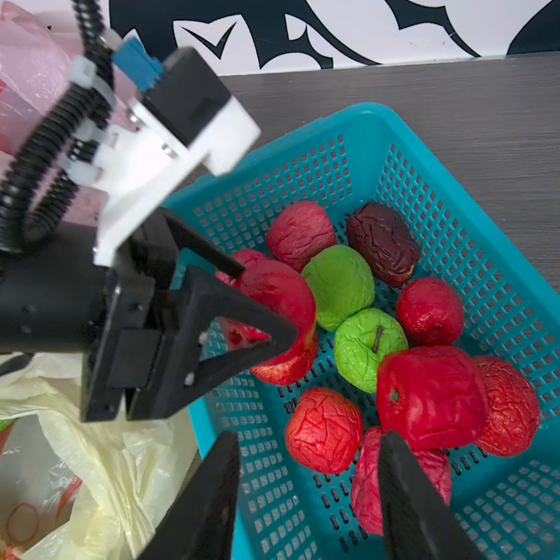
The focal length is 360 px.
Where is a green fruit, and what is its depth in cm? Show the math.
Location: (338, 275)
Opposite edges: (328, 248), (350, 316)
Span in the image = √((350 - 328)² + (316 - 248)²) = 71 px
True span ≈ 5.9 cm
Depth = focal length × true span / span in the image = 360 × 5.9 / 71 = 29.9 cm
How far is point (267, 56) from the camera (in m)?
0.558
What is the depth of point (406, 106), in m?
0.498
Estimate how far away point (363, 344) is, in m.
0.288
